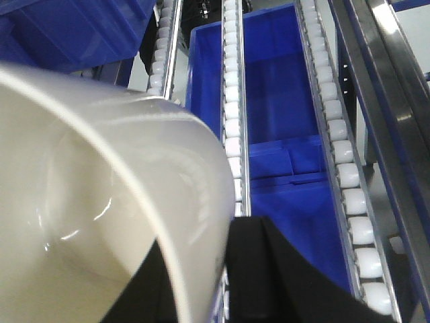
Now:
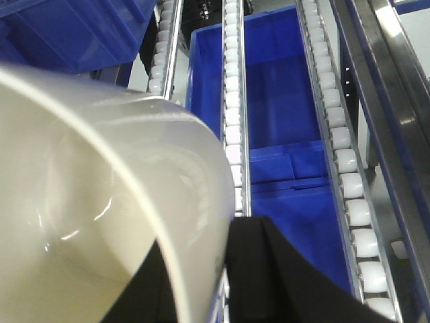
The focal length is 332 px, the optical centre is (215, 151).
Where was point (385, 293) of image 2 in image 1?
[381, 278]
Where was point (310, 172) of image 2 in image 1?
[309, 167]
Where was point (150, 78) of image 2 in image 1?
[150, 74]
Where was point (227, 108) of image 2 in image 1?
[227, 102]
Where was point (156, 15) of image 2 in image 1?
[155, 14]
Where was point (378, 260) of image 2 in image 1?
[373, 247]
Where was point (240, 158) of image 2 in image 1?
[240, 150]
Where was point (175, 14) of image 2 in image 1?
[175, 11]
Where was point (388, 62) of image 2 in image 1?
[384, 56]
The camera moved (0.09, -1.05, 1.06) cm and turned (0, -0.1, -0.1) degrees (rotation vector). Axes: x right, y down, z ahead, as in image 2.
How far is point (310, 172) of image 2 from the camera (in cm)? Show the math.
Match in image 1: (309, 167)
Lens distortion: small
With the camera's turn undone = (309, 167) rotated by (0, 0.1, 0.1) degrees = (310, 167)
Parallax in y = 167 − 172 = -5 px, too small to triangulate
Estimated depth ≈ 77.4 cm
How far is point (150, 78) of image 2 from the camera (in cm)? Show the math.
Match in image 1: (150, 74)
Lens distortion: small
With the camera's turn undone = (150, 74) rotated by (0, 0.1, 0.1) degrees = (151, 74)
Parallax in y = 74 − 78 = -4 px, too small to triangulate
Estimated depth ≈ 63.1 cm
